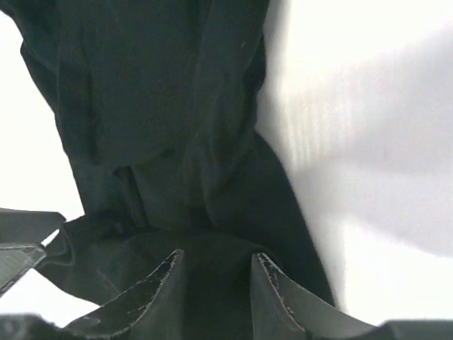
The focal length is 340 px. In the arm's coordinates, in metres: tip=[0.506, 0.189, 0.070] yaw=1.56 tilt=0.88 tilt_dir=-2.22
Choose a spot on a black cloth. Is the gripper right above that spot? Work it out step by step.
Black cloth: pixel (148, 83)
Where the gripper would land: (281, 220)
Error right in the image ≈ -0.093 m
Error up in the image ≈ 0.066 m
Image right, in the arm's axes = (cos(yaw), sin(yaw)) = (cos(1.56), sin(1.56)) = (0.011, 1.000)
Image up, in the arm's axes = (-sin(yaw), cos(yaw)) = (-1.000, 0.011)
Move = error right × image right + error up × image up = -0.093 × (0.011, 1.000) + 0.066 × (-1.000, 0.011) = (-0.067, -0.092) m
Goal = tip + move = (0.506, 0.189) + (-0.067, -0.092) = (0.439, 0.097) m
Length of the move = √((-0.067)² + (-0.092)²) = 0.114 m
Lined up (within 0.02 m)? 0.114 ≥ 0.02, so no
